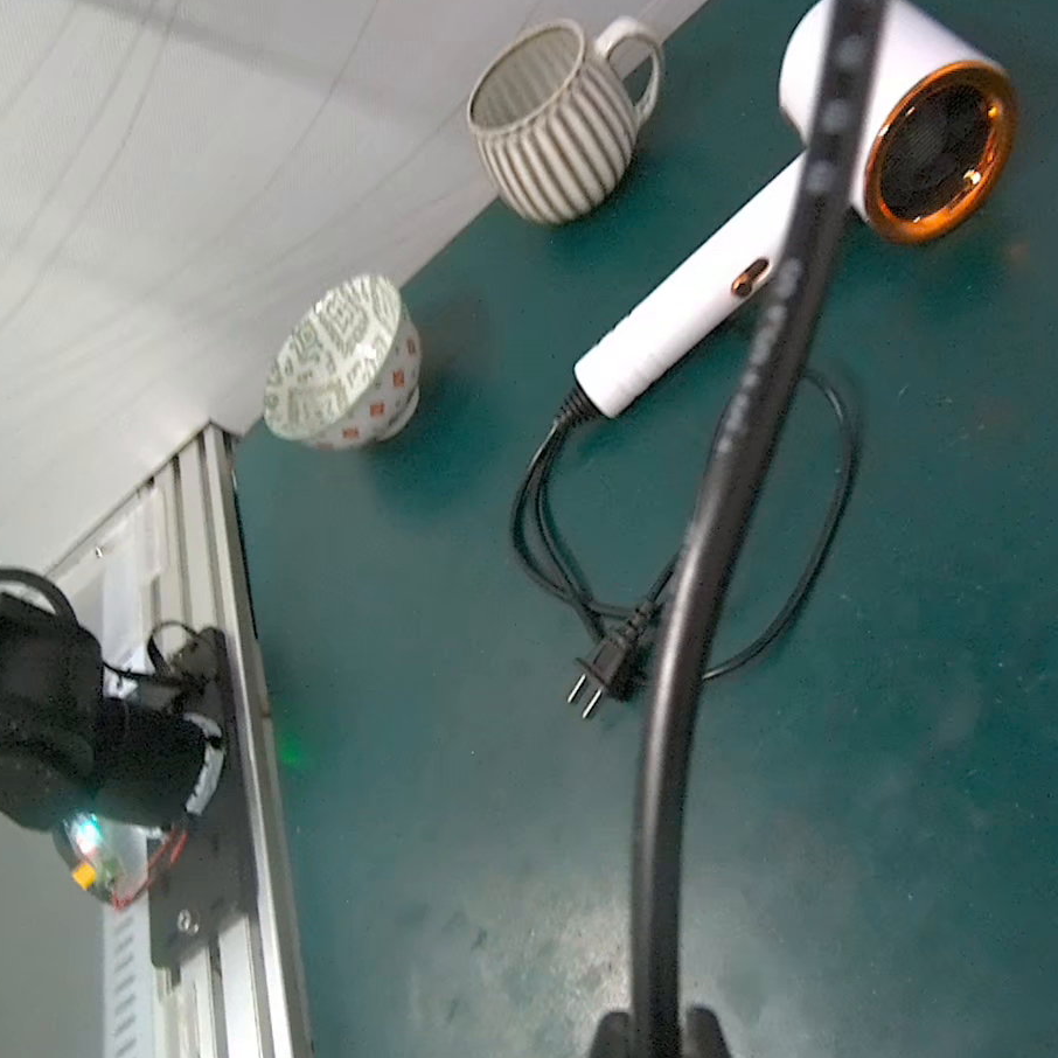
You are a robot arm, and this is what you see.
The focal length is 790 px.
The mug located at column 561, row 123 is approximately 11.5 centimeters in width.
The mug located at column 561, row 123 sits 49.2 centimeters from the camera.
